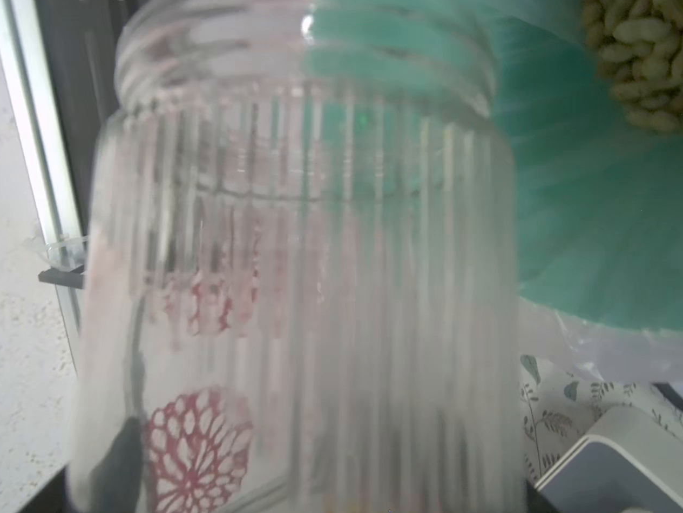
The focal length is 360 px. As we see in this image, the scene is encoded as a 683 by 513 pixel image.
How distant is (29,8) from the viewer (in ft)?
0.77

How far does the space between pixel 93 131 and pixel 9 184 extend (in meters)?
0.10

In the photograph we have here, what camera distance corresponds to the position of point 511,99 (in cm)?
24.3

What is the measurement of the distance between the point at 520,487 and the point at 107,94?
1.092 ft

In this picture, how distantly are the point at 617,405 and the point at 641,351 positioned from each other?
1.099 ft

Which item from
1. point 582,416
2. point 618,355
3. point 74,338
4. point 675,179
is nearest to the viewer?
point 618,355

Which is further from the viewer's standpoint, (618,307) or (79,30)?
(79,30)

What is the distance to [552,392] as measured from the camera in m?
0.43

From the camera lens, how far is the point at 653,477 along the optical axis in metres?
0.33

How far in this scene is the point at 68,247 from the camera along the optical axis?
0.929 feet

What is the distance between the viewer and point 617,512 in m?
0.36

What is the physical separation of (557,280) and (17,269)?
0.41 meters

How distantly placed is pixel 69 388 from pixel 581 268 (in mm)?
445

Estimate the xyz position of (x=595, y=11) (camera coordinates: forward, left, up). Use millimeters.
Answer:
(252, -166, 153)

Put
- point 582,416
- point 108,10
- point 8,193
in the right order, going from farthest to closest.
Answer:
point 582,416, point 8,193, point 108,10

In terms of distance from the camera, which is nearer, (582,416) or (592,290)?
(592,290)

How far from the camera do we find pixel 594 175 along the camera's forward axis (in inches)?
8.28

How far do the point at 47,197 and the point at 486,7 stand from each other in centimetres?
34.3

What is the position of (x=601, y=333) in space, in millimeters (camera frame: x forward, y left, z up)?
(126, -80, -22)

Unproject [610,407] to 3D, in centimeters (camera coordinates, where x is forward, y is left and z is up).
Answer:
(39.4, -25.2, -13.3)

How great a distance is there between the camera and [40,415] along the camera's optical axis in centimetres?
35.0

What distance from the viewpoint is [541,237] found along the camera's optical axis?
0.564 feet

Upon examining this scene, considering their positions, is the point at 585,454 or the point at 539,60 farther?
the point at 585,454
